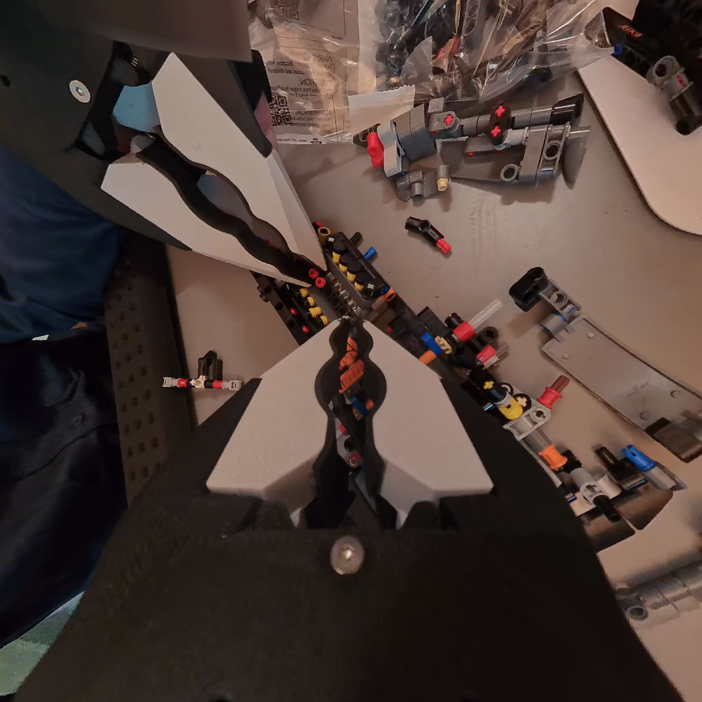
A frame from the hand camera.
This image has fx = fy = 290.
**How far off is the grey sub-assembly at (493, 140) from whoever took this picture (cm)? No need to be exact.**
about 14 cm

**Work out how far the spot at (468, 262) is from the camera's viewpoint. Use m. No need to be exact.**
about 0.17 m

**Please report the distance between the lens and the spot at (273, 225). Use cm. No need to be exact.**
about 14 cm

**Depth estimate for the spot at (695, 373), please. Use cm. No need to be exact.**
about 12 cm

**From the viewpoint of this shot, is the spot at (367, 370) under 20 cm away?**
yes

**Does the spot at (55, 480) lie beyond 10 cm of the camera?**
yes

